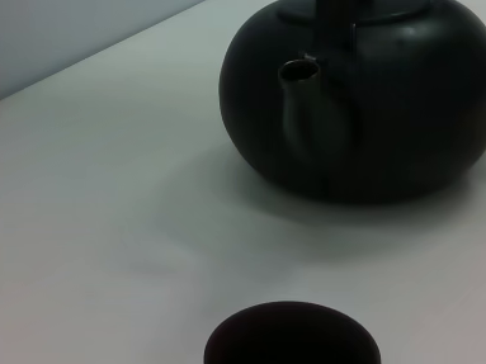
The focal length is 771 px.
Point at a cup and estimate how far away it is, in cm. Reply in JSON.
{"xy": [292, 360], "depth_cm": 23.6}
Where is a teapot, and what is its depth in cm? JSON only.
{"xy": [370, 103], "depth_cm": 32.6}
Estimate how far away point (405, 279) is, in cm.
30.3
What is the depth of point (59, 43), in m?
0.610
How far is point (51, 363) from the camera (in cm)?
28.1
